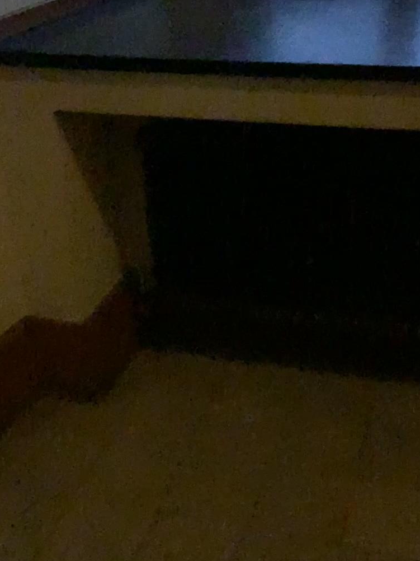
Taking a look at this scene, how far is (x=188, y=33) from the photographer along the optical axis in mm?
2565

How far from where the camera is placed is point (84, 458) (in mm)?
2131

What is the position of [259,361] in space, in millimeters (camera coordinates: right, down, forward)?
(136, 220, 2445)

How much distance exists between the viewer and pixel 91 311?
2.31 m

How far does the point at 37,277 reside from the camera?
2231 millimetres

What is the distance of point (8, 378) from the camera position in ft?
7.31

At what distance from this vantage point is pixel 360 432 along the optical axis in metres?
2.16

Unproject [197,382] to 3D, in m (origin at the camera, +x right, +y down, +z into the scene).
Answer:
(-0.03, 0.27, 2.39)

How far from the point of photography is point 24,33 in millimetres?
2040

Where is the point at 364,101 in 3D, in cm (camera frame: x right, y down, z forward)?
(30, -35, 175)

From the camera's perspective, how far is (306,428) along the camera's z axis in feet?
7.18

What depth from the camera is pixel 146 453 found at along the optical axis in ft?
7.02
